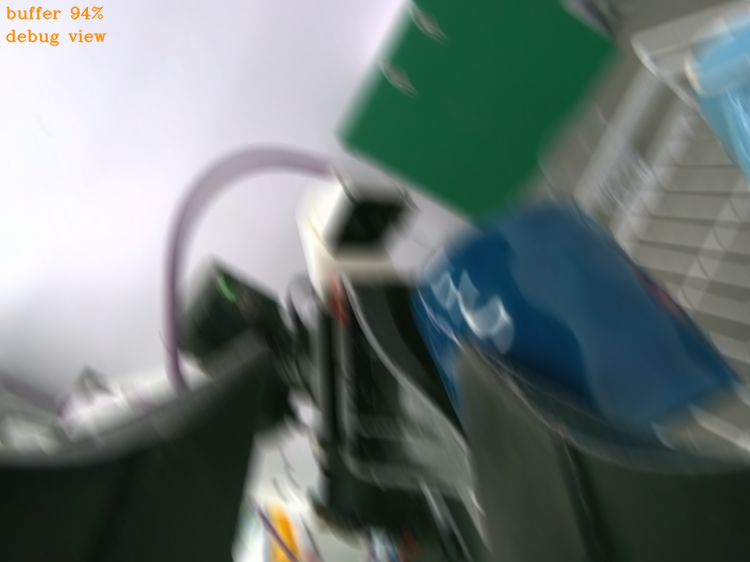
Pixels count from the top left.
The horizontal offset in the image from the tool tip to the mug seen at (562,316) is 0.061 metres right.
